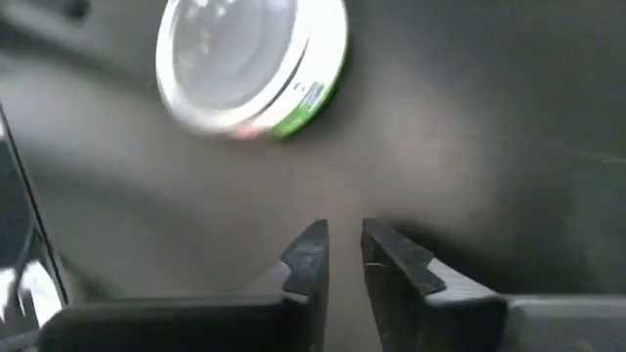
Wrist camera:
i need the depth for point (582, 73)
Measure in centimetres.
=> 9.8
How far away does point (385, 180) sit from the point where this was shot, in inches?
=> 5.0
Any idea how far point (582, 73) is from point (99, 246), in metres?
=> 0.281
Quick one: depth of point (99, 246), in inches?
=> 8.8
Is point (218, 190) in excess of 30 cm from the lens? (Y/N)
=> N
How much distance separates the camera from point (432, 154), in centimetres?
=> 11.8
